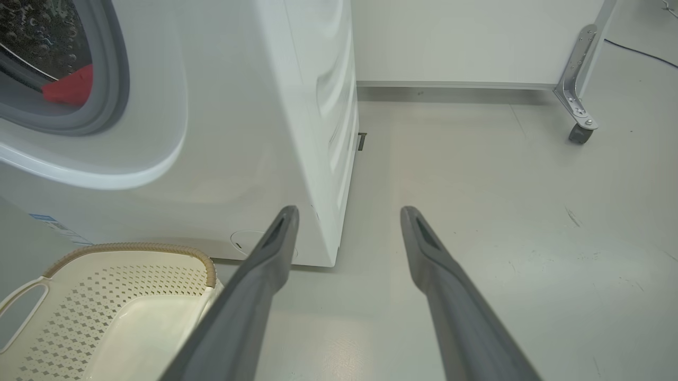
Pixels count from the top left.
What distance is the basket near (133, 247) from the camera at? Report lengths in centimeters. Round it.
about 36 centimeters
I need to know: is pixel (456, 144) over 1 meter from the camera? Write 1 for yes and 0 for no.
0
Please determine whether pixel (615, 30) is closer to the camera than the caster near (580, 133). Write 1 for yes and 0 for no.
0
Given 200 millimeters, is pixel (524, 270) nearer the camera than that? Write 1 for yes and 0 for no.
0
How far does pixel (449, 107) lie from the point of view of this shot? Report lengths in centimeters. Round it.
about 76 centimeters
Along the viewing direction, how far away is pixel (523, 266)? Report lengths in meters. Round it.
about 0.43 meters
